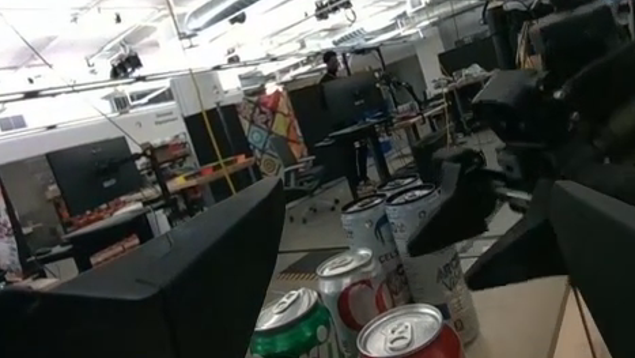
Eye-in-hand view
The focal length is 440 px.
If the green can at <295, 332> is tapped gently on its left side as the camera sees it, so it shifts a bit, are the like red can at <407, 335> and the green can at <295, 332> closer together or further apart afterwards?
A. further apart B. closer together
B.
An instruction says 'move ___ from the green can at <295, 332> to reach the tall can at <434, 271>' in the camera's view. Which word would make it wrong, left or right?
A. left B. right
A.
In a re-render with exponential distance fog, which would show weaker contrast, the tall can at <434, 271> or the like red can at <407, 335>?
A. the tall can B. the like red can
A.
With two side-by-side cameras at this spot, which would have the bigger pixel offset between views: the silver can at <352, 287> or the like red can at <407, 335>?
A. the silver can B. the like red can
B.
